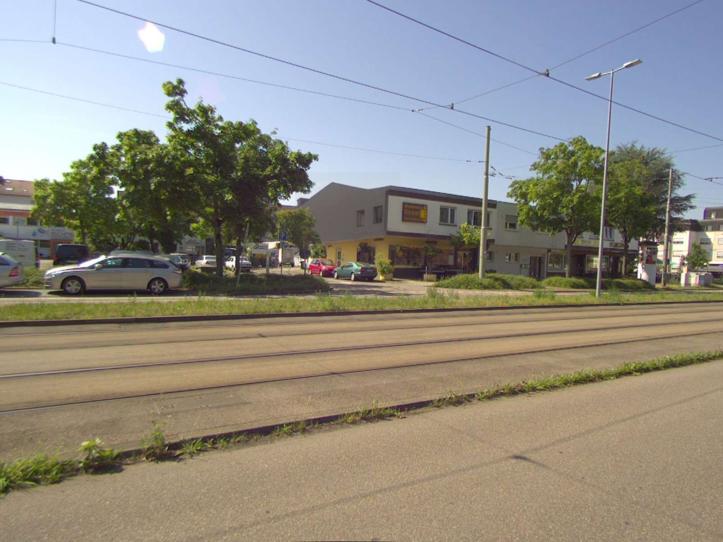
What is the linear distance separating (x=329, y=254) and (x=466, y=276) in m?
19.5

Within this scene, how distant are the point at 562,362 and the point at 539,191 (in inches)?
1073

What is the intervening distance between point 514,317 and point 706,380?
6191mm

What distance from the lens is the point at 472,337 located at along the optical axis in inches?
362

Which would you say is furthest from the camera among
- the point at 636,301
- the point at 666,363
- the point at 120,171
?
the point at 120,171

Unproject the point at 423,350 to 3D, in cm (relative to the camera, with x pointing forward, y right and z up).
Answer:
(757, 104, -130)

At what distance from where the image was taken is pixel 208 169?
2380 cm

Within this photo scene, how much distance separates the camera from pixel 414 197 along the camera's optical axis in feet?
117

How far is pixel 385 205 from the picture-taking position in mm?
34219

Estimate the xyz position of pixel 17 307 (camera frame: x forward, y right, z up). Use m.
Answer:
(9.03, -7.14, -0.73)

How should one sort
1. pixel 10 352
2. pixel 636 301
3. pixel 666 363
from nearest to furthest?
pixel 10 352 < pixel 666 363 < pixel 636 301

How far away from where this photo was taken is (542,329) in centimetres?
1072

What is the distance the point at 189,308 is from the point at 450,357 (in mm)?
6313

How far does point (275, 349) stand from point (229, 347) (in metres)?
0.73

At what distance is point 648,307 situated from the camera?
56.1ft

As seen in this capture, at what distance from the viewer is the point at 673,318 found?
13900mm

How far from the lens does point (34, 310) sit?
8.96m

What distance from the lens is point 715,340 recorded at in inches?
364

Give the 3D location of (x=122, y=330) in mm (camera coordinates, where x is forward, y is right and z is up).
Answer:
(8222, -4494, -1076)

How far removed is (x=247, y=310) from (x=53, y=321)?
3.99 metres

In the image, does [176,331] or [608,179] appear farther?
[608,179]

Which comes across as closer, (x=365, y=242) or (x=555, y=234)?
(x=365, y=242)
